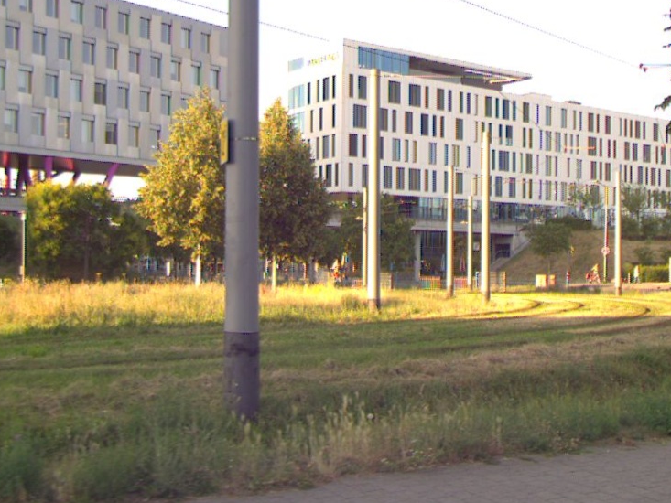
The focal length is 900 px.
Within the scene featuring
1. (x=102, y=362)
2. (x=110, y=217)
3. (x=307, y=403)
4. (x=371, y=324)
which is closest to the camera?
(x=307, y=403)

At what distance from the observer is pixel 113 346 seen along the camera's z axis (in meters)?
11.8

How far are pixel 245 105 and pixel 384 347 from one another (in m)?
4.13

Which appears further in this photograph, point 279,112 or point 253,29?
point 279,112

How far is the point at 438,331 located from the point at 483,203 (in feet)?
67.4

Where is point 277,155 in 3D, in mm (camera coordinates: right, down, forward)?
(-3042, -4892, 48024)

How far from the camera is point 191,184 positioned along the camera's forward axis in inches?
1800

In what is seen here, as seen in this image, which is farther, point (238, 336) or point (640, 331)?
point (640, 331)

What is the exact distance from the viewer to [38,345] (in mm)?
11671

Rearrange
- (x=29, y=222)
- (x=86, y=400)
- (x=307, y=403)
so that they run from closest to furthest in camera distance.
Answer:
(x=86, y=400) < (x=307, y=403) < (x=29, y=222)

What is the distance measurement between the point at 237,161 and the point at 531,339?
6010mm

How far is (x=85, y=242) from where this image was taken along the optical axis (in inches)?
2242

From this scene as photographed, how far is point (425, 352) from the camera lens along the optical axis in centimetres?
1104

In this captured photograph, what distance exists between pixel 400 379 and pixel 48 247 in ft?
159

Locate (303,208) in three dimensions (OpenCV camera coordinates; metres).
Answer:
(-1.70, -2.20, 48.69)

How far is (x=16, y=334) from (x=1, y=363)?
4.71 m

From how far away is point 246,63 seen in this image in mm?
8327

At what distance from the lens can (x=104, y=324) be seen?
1560 centimetres

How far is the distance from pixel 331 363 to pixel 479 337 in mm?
3933

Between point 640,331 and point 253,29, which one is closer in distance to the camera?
point 253,29

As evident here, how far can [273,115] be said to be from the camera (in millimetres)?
49943

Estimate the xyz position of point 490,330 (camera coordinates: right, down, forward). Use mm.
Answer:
(2453, 1216, 14289)

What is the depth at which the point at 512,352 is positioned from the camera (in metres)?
11.7
